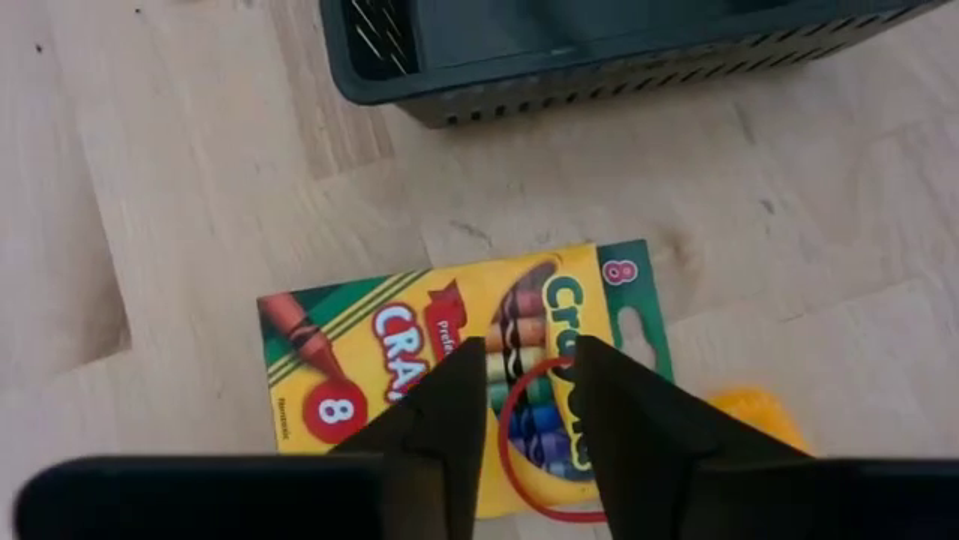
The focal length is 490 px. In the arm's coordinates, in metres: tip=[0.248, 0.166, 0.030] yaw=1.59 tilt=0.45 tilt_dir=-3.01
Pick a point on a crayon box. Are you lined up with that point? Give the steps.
Crayon box: at (364, 332)
Going straight down, the gripper lands at: (524, 345)
Gap right in the image: about -0.047 m
Gap up in the image: about 0.004 m
Image right, in the arm's axes = (cos(yaw), sin(yaw)) = (cos(1.59), sin(1.59)) = (-0.019, 1.000)
Image up, in the arm's axes = (-sin(yaw), cos(yaw)) = (-1.000, -0.019)
Move = gap right * image right + gap up * image up = -0.047 * (-0.019, 1.000) + 0.004 * (-1.000, -0.019) = (-0.003, -0.047) m
Target = tip + move = (0.248, 0.166) + (-0.003, -0.047) = (0.245, 0.119) m
Distance to move = sqrt((-0.003)^2 + (-0.047)^2) = 0.047 m
Lined up (within 0.02 m)? 0.047 >= 0.02, so no
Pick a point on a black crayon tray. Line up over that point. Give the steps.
Black crayon tray: at (394, 36)
Going straight down, the gripper lands at: (524, 345)
Gap right in the image: about -0.037 m
Gap up in the image: about 0.090 m
Image right, in the arm's axes = (cos(yaw), sin(yaw)) = (cos(1.59), sin(1.59)) = (-0.019, 1.000)
Image up, in the arm's axes = (-sin(yaw), cos(yaw)) = (-1.000, -0.019)
Move = gap right * image right + gap up * image up = -0.037 * (-0.019, 1.000) + 0.090 * (-1.000, -0.019) = (-0.089, -0.039) m
Target = tip + move = (0.248, 0.166) + (-0.089, -0.039) = (0.159, 0.127) m
Distance to move = sqrt((-0.089)^2 + (-0.039)^2) = 0.097 m
Lined up already (within 0.02 m)? 0.097 >= 0.02, so no
